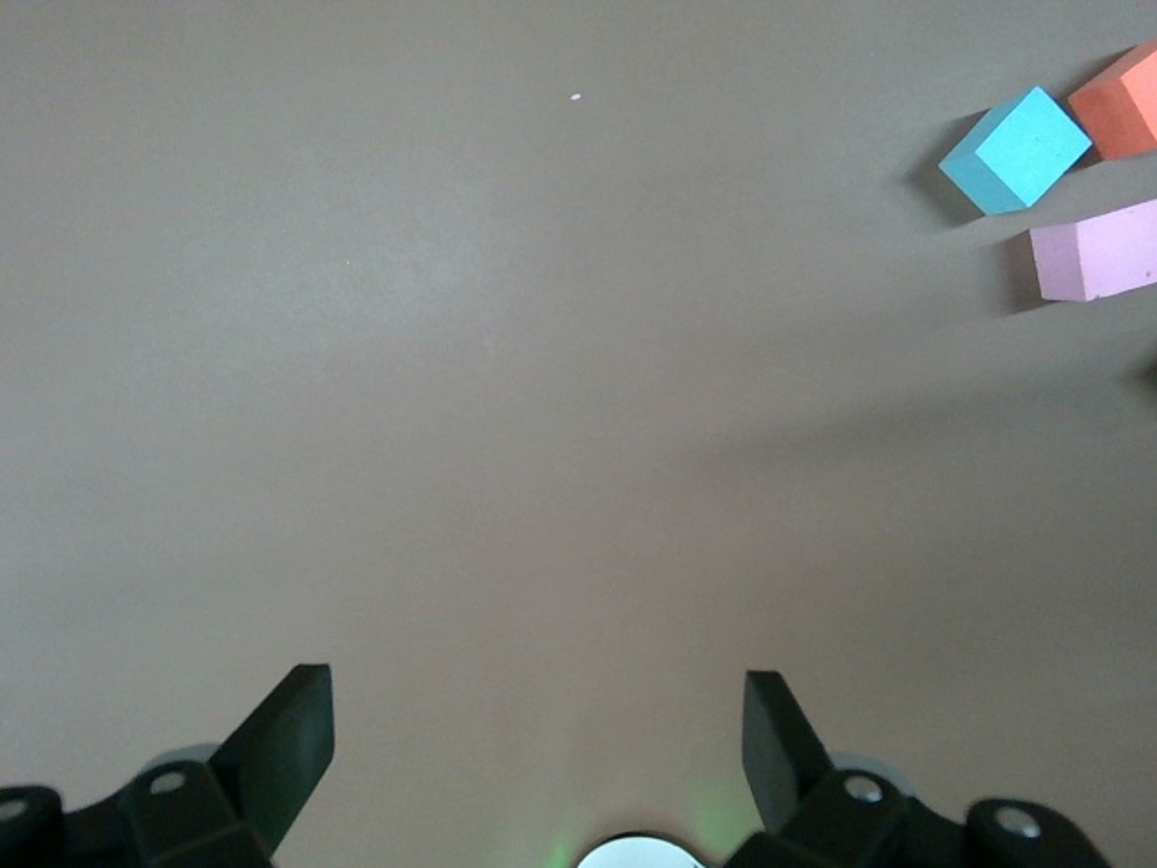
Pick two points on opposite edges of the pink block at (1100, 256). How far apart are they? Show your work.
Actual size ≈ 6.1 cm
Opposite edges: (1091, 217), (1110, 296)
Apparent size = √((1110 - 1091)² + (296 - 217)²) = 81 px
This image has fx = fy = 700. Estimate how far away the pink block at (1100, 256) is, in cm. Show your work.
Distance from the camera = focal length · actual size / apparent size = 700 · 6.1 / 81 = 52.7 cm
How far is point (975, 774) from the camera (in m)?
0.680
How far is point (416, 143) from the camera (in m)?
0.576
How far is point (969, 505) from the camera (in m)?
0.623
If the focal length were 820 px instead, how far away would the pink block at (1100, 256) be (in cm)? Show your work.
Distance from the camera = focal length · actual size / apparent size = 820 · 6.1 / 81 = 61.8 cm
